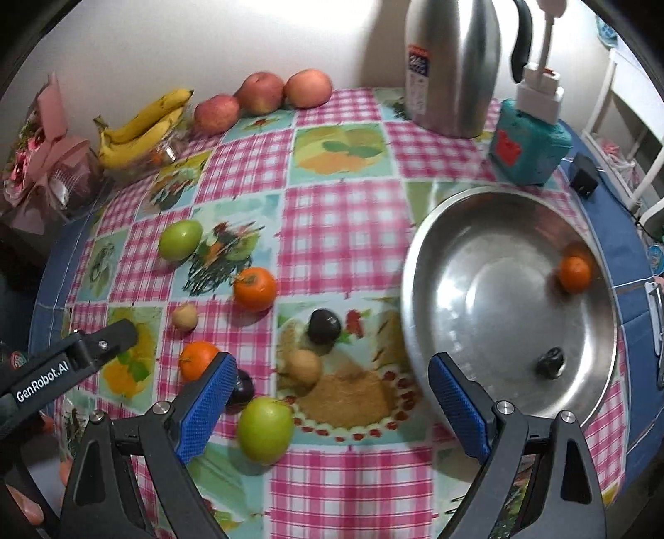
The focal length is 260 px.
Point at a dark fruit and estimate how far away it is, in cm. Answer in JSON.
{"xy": [323, 330], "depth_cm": 17.9}
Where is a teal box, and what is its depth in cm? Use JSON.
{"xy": [529, 146], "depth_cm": 17.7}
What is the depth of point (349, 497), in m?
0.139
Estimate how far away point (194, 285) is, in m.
0.230
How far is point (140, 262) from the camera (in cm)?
25.7
